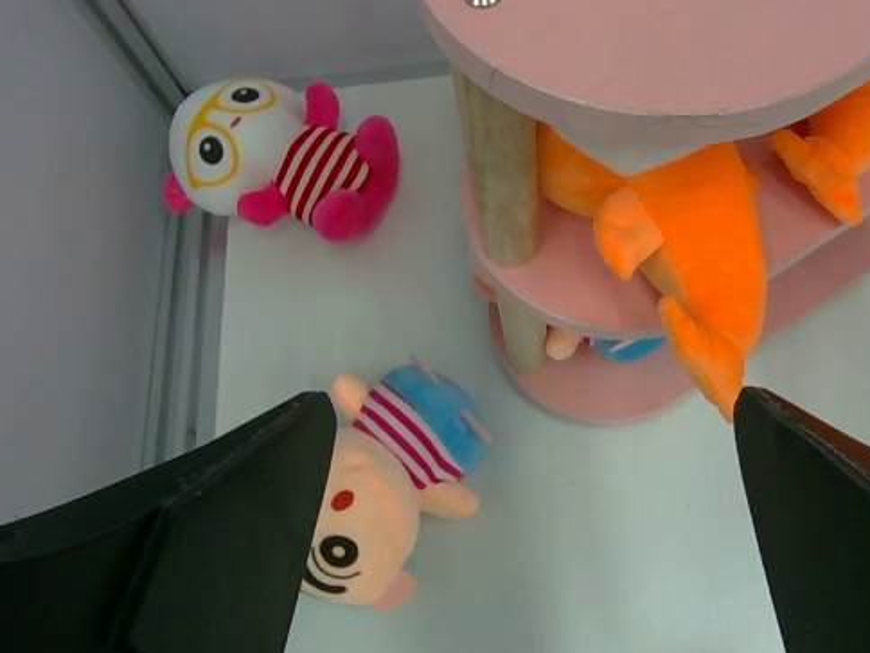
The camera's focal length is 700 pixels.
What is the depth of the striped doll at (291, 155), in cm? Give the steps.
Actual size ~ 18.5 cm
Edge pixels: (171, 133), (398, 175)
Apparent size = sqrt((398 - 171)**2 + (175 - 133)**2) = 231 px
Depth = focal length * actual size / apparent size = 700 * 18.5 / 231 = 56.1 cm
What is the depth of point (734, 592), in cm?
48.3
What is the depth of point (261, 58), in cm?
66.8
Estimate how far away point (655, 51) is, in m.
0.213
